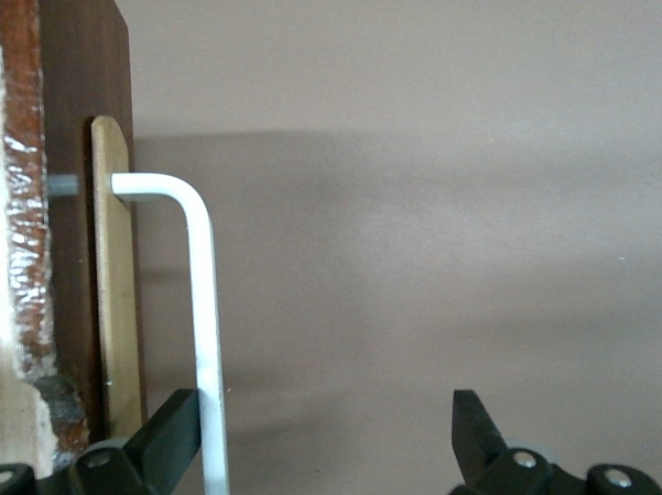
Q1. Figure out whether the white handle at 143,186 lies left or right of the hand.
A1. Left

